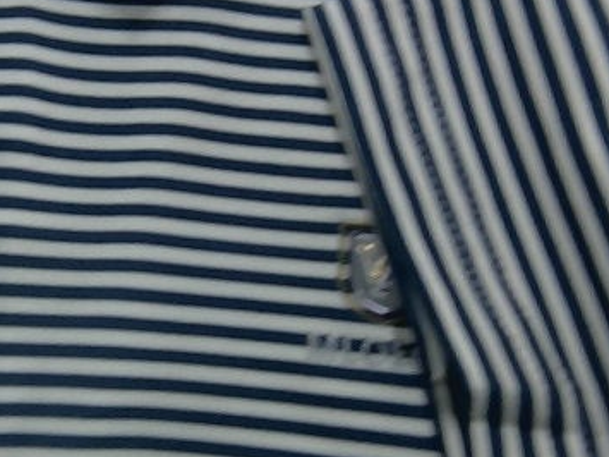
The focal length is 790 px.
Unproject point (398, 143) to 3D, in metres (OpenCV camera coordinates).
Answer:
(0.020, -0.018, 0.171)

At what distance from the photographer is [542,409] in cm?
15.7

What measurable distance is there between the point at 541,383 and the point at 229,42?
0.321 feet

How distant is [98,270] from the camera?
0.543ft

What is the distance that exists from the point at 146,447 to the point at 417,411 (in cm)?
5.5

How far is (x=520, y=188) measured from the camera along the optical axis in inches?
6.62

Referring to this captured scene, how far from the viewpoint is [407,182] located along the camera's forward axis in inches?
6.62

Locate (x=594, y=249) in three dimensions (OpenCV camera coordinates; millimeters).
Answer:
(56, 4, 163)

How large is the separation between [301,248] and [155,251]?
0.101ft

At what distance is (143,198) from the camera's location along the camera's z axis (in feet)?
0.56

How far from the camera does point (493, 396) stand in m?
0.16

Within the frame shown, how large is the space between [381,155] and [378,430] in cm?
5.6

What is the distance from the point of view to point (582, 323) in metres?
0.16

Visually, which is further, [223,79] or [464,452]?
[223,79]

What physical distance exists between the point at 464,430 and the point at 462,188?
4.9cm

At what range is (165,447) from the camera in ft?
0.52

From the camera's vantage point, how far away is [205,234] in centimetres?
16.8

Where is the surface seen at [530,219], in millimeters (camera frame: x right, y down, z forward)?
(46, -2, 167)

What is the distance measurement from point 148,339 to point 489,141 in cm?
8.2

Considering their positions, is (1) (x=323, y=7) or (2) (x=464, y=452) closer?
(2) (x=464, y=452)

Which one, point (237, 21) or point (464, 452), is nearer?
point (464, 452)
